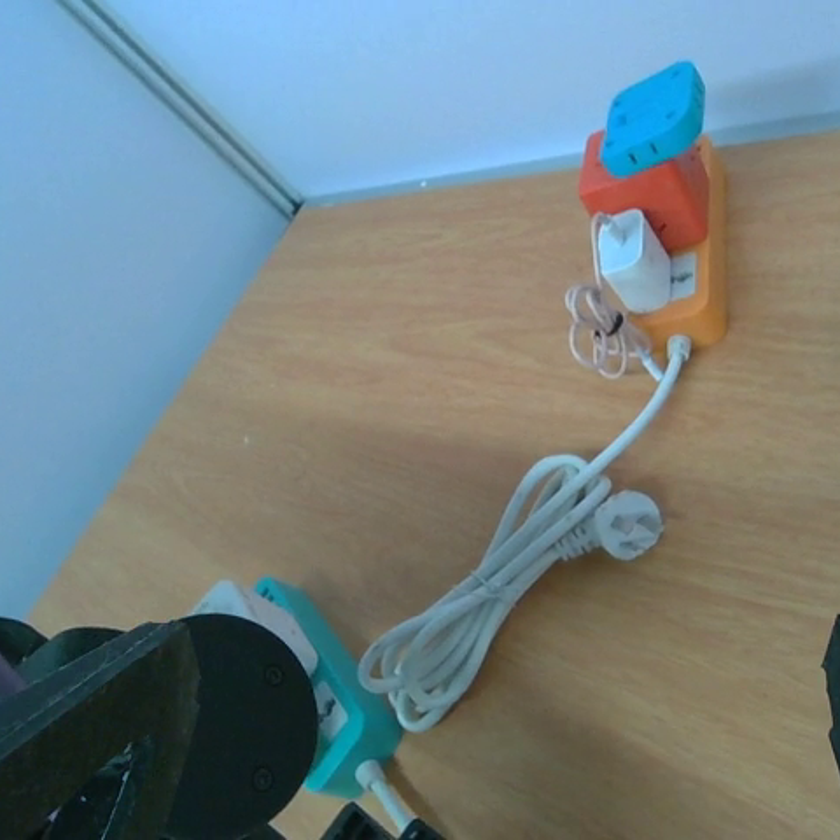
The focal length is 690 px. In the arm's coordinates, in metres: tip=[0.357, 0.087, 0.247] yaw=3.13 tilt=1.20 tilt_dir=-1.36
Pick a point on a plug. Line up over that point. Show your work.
Plug: at (636, 266)
Spot straight below the gripper: below the picture
Offset right in the picture: about -0.011 m
Offset up in the picture: about 0.267 m
Picture right, in the arm's axes = (cos(yaw), sin(yaw)) = (cos(3.13), sin(3.13)) = (-1.000, 0.012)
Picture up, in the arm's axes = (-sin(yaw), cos(yaw)) = (-0.012, -1.000)
Move = offset right * picture right + offset up * picture up = -0.011 * (-1.000, 0.012) + 0.267 * (-0.012, -1.000) = (0.008, -0.267) m
Target = tip + move = (0.357, 0.087) + (0.008, -0.267) = (0.365, -0.180) m
Length of the move = sqrt(0.008^2 + (-0.267)^2) = 0.267 m
Lined up before the move (within 0.02 m)? 0.267 >= 0.02, so no
